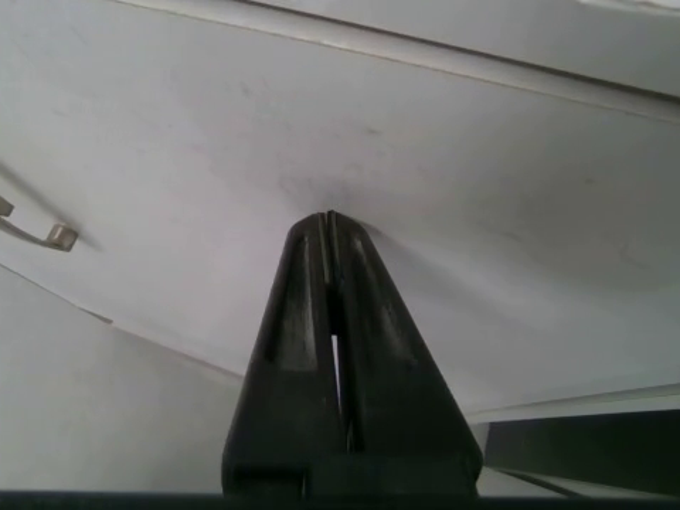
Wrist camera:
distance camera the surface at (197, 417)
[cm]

84.3 cm.

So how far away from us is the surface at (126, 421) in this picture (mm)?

833 mm.

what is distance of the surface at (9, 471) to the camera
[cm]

79.2 cm.

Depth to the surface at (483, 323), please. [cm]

16.4 cm.

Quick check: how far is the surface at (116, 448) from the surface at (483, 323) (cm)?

86.5 cm.

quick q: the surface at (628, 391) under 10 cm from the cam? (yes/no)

No.

